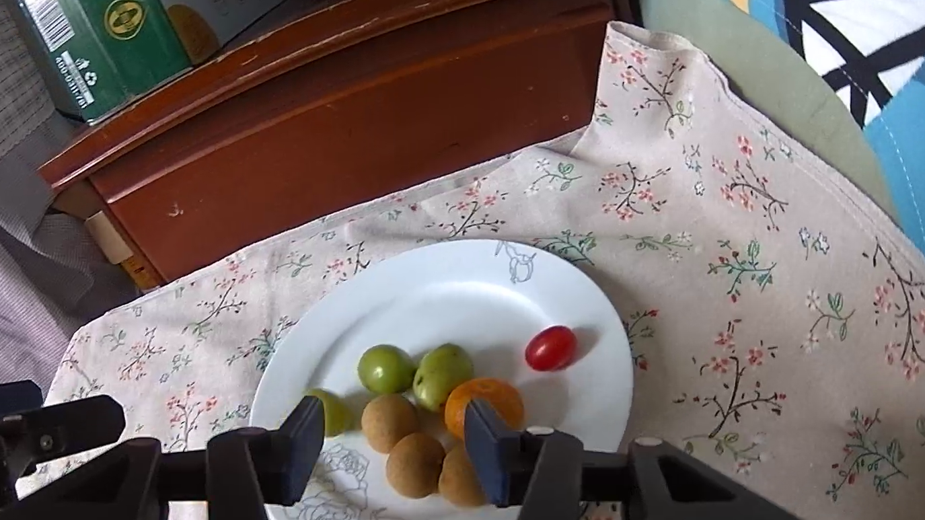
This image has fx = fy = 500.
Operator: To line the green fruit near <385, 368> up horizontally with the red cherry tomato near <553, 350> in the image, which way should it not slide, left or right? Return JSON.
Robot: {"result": "left"}
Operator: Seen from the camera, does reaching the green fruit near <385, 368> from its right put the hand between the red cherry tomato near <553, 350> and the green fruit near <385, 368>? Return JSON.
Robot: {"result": "yes"}
